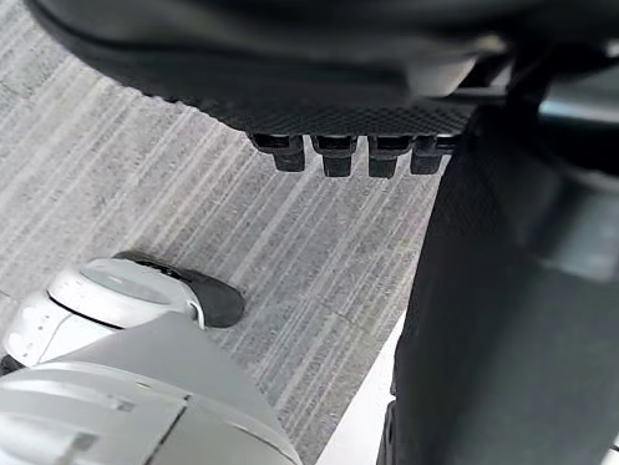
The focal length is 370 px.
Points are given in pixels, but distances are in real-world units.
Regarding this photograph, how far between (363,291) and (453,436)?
59.8cm

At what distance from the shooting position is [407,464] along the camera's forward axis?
0.06 m

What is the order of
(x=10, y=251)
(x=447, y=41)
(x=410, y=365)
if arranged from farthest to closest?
(x=10, y=251) → (x=410, y=365) → (x=447, y=41)

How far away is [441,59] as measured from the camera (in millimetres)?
44

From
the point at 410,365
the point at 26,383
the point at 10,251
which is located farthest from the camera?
the point at 10,251

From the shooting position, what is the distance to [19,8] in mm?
569

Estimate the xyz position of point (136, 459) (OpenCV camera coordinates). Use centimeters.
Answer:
(-4.7, 6.3, 11.0)

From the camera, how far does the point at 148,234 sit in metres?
0.58

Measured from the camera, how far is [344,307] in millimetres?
633

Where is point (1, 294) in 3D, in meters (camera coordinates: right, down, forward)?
(-0.415, 0.085, 0.561)

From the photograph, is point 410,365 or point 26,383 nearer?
point 410,365

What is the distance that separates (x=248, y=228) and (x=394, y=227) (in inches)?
10.00

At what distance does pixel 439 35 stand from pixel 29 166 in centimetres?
66.0

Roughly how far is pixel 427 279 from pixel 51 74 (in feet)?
2.22

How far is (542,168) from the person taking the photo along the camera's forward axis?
0.04m

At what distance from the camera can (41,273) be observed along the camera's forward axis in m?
0.57

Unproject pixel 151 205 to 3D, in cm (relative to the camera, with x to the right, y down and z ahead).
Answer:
(-23.0, -4.1, 58.7)

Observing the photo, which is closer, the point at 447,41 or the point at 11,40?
the point at 447,41

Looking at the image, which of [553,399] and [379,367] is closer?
[553,399]

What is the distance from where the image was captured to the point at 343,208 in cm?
64.2

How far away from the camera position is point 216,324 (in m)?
0.54

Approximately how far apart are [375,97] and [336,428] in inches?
26.05

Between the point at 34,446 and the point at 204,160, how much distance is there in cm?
53.4
